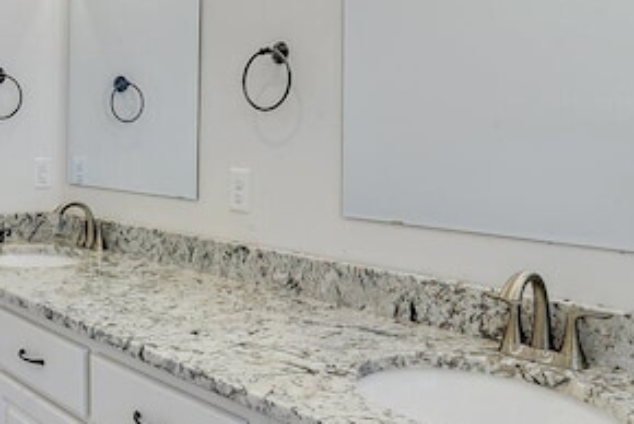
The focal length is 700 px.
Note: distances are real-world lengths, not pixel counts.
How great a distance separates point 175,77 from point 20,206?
83 cm

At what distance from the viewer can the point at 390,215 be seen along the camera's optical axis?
5.54 feet

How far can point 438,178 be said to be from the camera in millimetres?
1614

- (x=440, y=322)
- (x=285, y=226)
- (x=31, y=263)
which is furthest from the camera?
(x=31, y=263)

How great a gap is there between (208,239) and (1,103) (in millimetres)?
976

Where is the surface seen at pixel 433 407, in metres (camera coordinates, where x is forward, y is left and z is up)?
(1.36, -0.20, -0.35)

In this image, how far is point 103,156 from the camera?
2422 millimetres

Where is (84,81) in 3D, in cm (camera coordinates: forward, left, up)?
(247, 86, 48)

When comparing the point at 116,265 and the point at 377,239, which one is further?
the point at 116,265

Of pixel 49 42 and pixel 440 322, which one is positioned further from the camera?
pixel 49 42

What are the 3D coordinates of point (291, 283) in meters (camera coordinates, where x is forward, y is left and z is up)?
(1.85, 0.07, -0.18)

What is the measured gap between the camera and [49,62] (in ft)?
8.17

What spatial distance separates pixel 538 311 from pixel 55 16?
6.48 ft

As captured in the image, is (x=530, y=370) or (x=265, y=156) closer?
(x=530, y=370)

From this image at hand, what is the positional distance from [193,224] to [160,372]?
83 centimetres

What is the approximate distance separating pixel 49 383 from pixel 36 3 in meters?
1.47

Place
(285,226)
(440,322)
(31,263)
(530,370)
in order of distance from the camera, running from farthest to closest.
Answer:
1. (31,263)
2. (285,226)
3. (440,322)
4. (530,370)

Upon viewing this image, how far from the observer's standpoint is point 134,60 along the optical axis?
89.2 inches

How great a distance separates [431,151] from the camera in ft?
5.32

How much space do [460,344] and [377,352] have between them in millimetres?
190

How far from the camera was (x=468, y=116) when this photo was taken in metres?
1.56

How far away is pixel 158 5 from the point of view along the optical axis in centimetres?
216

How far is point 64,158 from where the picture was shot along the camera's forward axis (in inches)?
101
